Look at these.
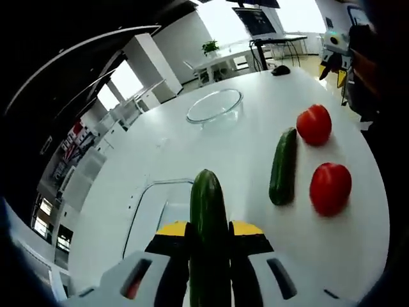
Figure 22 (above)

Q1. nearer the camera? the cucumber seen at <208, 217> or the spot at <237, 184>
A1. The cucumber seen at <208, 217>

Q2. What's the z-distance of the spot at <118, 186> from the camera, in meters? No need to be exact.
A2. Approximately 0.42 meters

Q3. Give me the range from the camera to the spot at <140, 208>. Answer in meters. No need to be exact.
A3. Approximately 0.30 meters

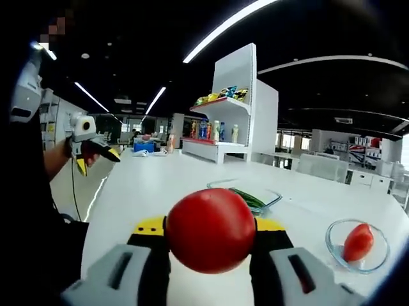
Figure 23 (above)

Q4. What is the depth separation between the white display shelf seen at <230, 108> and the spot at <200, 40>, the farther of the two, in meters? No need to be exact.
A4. Approximately 0.47 meters

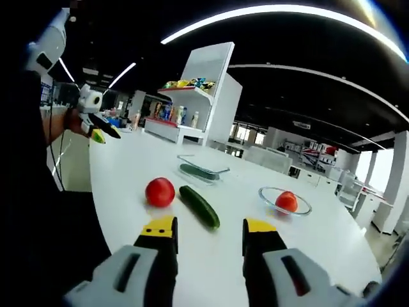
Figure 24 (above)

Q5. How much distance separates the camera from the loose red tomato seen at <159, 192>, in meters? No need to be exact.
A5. Approximately 0.27 meters

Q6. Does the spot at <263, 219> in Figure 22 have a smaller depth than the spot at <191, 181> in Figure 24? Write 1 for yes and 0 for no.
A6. 1

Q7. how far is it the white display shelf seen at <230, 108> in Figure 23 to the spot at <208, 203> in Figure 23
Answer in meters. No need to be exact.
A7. Approximately 1.26 meters

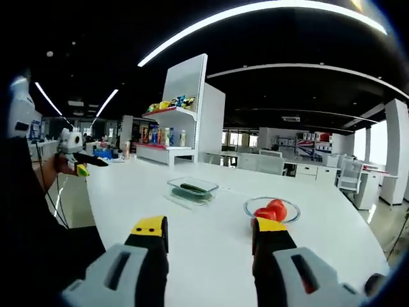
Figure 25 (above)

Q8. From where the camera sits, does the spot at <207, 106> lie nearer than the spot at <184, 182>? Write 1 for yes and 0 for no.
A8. 0

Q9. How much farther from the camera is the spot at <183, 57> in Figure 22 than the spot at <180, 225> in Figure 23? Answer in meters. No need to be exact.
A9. 3.52 meters

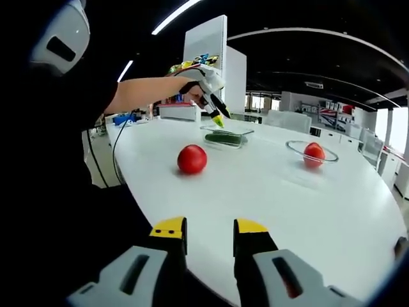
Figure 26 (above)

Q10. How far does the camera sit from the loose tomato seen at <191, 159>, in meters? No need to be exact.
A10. Approximately 0.30 meters

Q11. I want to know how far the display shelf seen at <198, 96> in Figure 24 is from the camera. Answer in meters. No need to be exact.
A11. Approximately 1.30 meters

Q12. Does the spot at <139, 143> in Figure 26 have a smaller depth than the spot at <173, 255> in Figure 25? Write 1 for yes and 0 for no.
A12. 0

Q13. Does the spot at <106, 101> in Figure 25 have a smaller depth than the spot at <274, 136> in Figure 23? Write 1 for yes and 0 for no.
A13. 0

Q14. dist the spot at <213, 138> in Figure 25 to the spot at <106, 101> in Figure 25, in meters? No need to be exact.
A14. Approximately 4.92 meters

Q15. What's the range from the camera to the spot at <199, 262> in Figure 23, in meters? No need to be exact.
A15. Approximately 0.07 meters

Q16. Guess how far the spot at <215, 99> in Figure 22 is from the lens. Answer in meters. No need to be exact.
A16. Approximately 0.41 meters

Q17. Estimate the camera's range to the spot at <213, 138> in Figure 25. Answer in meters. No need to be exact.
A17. Approximately 3.76 meters

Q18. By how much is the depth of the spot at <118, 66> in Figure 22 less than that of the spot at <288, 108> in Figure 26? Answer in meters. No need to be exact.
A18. 1.78 meters

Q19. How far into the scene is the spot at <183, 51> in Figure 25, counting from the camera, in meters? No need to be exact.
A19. Approximately 2.24 meters

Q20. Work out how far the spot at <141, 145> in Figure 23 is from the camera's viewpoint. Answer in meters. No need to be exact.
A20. Approximately 1.24 meters

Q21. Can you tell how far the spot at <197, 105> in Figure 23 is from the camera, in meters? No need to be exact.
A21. Approximately 1.45 meters

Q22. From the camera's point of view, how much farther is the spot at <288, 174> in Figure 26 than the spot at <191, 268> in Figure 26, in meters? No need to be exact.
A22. Approximately 0.21 meters

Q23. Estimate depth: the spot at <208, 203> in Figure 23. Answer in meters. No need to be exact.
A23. Approximately 0.08 meters

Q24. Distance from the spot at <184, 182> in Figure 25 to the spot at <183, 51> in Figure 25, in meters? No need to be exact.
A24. Approximately 2.90 meters

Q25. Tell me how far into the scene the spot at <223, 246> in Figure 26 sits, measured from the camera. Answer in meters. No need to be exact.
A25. Approximately 0.14 meters

